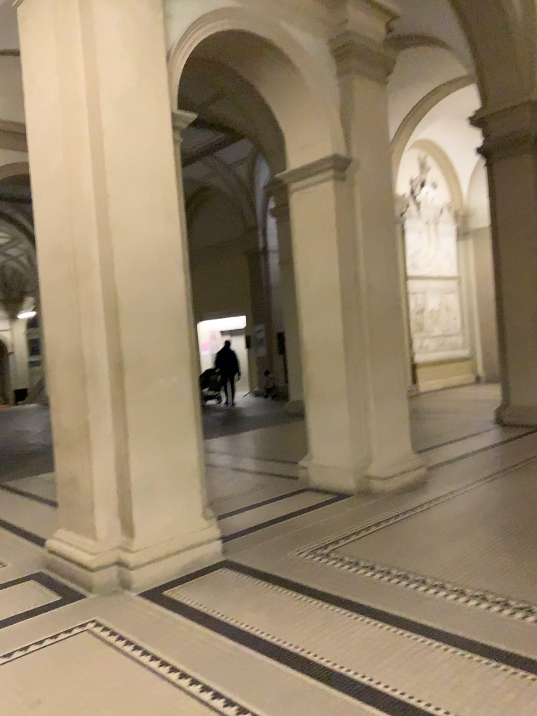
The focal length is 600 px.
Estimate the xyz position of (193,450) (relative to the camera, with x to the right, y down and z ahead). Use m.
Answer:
(-0.51, 0.68, 4.05)

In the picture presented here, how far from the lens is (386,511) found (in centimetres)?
469

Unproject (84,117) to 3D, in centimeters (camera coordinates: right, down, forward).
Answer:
(-116, -148, 378)

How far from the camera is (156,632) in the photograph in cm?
302

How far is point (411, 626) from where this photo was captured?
286 centimetres

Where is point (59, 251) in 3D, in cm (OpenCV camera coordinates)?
(-135, -64, 385)

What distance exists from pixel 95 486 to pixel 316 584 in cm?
156

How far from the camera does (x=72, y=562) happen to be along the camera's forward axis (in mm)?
4008

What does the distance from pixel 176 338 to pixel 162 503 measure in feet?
3.56

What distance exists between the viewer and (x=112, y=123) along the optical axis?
376cm

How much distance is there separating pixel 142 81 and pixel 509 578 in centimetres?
381

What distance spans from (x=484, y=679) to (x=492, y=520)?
2.05 m

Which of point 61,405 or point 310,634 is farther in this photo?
point 61,405

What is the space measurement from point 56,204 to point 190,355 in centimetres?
131

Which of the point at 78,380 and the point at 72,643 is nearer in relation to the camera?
the point at 72,643

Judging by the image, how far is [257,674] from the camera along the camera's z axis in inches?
101

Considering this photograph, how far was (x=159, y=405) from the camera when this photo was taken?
3.93 m

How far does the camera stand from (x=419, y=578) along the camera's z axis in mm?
3400

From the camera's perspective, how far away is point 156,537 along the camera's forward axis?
3828mm

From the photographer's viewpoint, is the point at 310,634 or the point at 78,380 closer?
the point at 310,634

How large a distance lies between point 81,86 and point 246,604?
3.28 m
